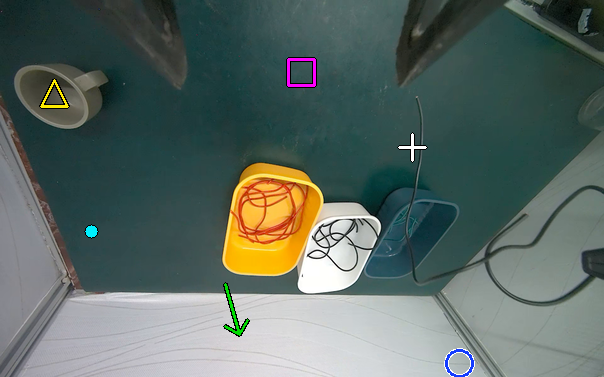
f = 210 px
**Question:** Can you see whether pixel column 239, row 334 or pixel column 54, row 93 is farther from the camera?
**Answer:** pixel column 239, row 334

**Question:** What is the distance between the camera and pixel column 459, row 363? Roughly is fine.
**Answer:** around 66 cm

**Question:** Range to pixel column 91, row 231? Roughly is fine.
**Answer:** around 42 cm

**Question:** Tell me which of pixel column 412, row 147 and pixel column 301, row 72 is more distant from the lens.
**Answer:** pixel column 412, row 147

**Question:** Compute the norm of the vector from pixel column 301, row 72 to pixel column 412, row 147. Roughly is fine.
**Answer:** around 27 cm

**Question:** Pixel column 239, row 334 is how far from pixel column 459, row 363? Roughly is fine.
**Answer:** around 68 cm

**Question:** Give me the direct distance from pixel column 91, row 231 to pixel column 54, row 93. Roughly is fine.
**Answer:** around 26 cm

